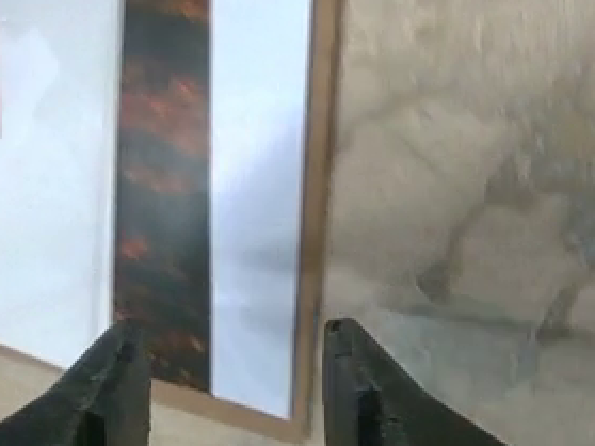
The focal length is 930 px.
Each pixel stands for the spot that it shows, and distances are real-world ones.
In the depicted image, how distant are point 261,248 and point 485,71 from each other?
0.162 feet

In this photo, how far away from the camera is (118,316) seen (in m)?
0.18

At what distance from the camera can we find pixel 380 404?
104mm

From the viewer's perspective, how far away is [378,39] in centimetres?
13.9

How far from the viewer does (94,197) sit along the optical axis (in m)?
0.17

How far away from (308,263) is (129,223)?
0.03 meters

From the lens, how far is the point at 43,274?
0.595 ft

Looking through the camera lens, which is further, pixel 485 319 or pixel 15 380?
pixel 15 380

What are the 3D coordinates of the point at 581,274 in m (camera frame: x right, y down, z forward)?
(0.043, 0.008, 0.145)

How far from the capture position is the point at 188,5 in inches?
5.71

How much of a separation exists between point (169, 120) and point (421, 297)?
52mm

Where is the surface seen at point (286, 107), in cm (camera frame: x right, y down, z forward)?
(-0.2, -1.8, 14.7)

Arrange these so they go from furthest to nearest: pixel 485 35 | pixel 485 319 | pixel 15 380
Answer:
pixel 15 380, pixel 485 319, pixel 485 35

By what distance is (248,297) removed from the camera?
16.7 cm

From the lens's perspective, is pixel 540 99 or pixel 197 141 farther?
pixel 197 141

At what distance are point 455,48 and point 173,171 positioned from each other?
0.05m

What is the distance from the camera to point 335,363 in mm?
126

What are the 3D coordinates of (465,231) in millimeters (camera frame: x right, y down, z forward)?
(26, 1, 148)

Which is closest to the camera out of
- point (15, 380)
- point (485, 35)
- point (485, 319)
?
point (485, 35)

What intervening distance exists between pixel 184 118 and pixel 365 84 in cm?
3.2

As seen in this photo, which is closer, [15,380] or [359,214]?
[359,214]

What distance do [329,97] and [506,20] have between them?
0.03m

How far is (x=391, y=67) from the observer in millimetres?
140
